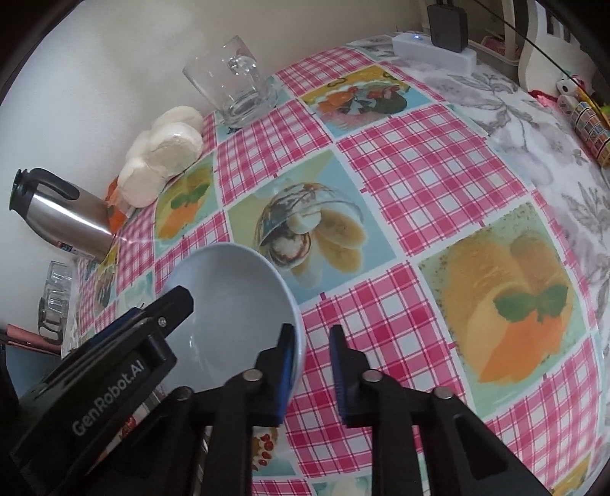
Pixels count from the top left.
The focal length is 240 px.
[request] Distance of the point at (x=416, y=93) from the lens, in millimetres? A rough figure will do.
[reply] 176
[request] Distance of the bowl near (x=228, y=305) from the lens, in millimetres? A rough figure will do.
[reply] 146
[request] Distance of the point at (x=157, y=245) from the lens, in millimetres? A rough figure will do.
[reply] 250
